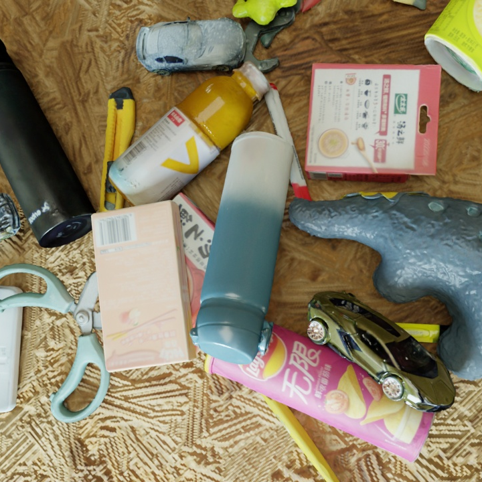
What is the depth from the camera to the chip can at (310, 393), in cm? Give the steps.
Edge pixels: (206, 358), (419, 451)
Real size parallel to the image plane ≈ 22.1 cm
Size in the image = √((419 − 206)² + (451 − 358)²) = 232 px
Focal length ≈ 610 px
Distance = focal length × real size ÷ size in the image = 610 × 22.1 ÷ 232 = 58.1 cm
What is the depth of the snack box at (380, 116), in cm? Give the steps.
Edge pixels: (307, 122), (438, 122)
Real size parallel to the image plane ≈ 13.2 cm
Size in the image = 438 − 307 = 131 px
Distance = focal length × real size ÷ size in the image = 610 × 13.2 ÷ 131 = 61.5 cm
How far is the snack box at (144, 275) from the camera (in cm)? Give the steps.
Edge pixels: (134, 206), (151, 366)
Real size parallel to the image plane ≈ 15.7 cm
Size in the image = √((151 − 134)² + (366 − 206)²) = 161 px
Distance = focal length × real size ÷ size in the image = 610 × 15.7 ÷ 161 = 59.5 cm
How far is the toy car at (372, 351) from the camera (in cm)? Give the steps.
Edge pixels: (311, 300), (451, 405)
Real size parallel to the image plane ≈ 16.0 cm
Size in the image = √((451 − 311)² + (405 − 300)²) = 175 px
Distance = focal length × real size ÷ size in the image = 610 × 16.0 ÷ 175 = 55.8 cm
